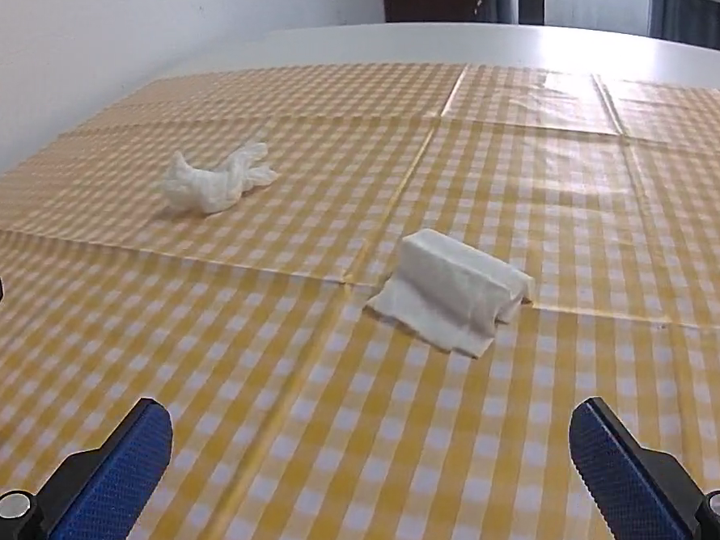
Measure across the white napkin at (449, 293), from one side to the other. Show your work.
Real size ≈ 6.1 cm
Edges: (424, 340), (475, 248)
Size in the image = sqrt((475 - 424)^2 + (340 - 248)^2) = 105 px
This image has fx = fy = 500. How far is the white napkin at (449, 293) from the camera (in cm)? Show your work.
Depth = focal length * real size / size in the image = 500 * 6.1 / 105 = 29.0 cm
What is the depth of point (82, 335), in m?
0.296
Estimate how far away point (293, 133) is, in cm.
53.4
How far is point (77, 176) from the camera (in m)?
0.517
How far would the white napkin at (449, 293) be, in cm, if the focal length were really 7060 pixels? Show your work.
Depth = focal length * real size / size in the image = 7060 * 6.1 / 105 = 410.2 cm
